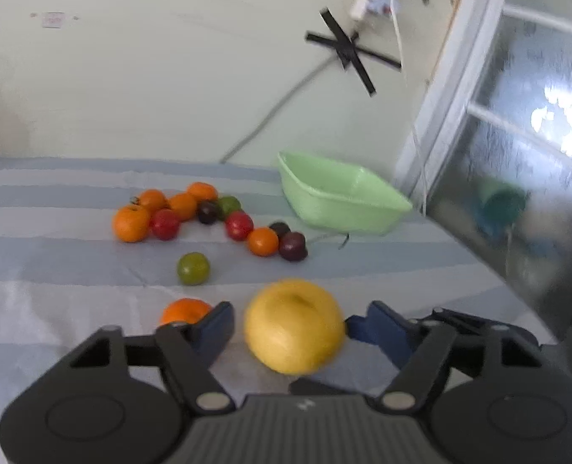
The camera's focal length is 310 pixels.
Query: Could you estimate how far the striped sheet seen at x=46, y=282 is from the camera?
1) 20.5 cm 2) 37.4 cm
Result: 1
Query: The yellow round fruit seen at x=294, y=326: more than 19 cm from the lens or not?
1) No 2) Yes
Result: 1
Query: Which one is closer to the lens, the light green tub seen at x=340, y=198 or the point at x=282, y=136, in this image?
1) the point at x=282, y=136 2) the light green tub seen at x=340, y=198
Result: 2
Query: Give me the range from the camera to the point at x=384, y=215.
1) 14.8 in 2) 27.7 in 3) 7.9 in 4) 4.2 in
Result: 1
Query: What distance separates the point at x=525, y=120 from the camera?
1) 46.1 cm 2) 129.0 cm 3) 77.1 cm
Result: 1
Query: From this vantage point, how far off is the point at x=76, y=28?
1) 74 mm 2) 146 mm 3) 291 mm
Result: 3
